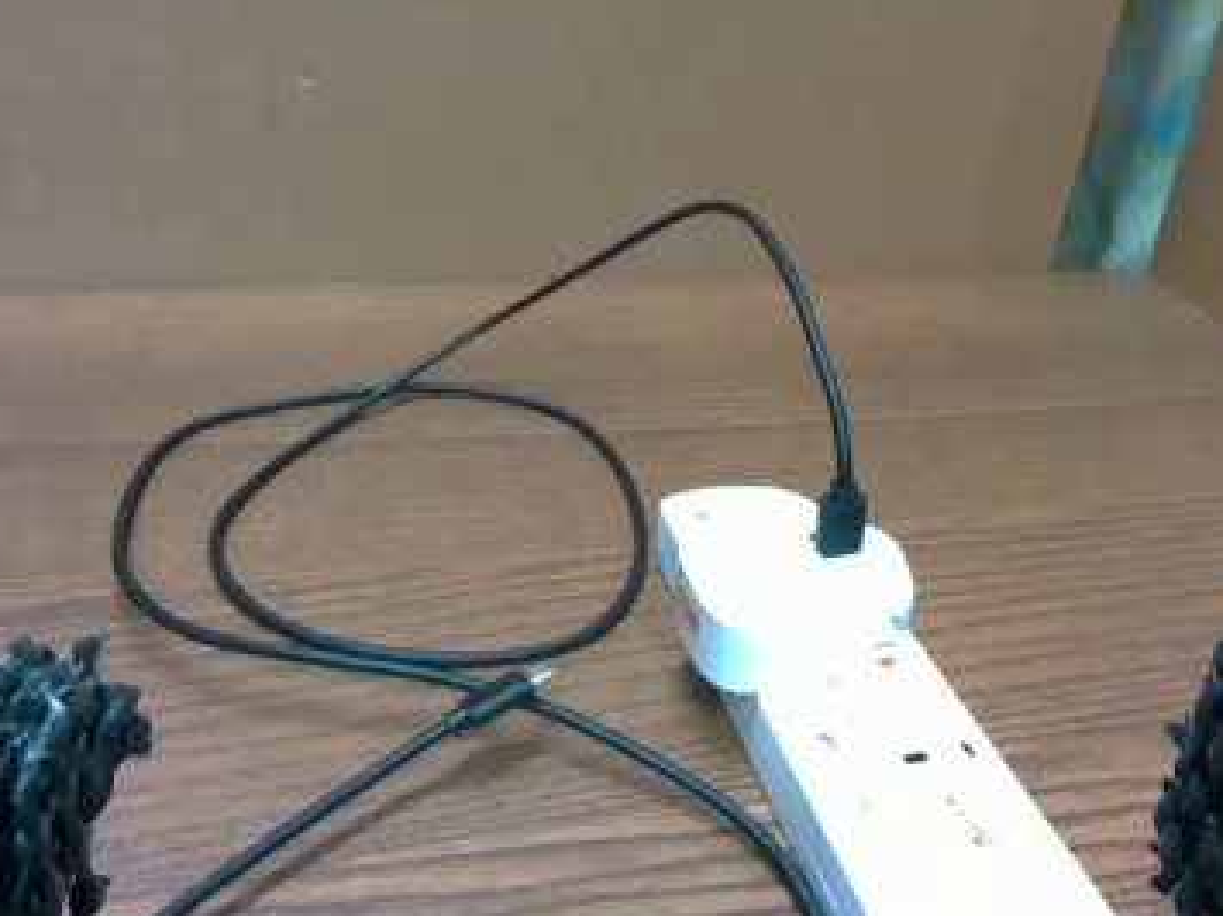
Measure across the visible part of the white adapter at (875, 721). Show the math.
Real size: about 6.2 cm
Opposite edges: (765, 787), (943, 682)
Size in the image = sqrt((943 - 765)^2 + (787 - 682)^2) = 207 px
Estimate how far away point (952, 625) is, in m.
0.396
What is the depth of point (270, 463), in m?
0.447
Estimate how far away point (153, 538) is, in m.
0.401
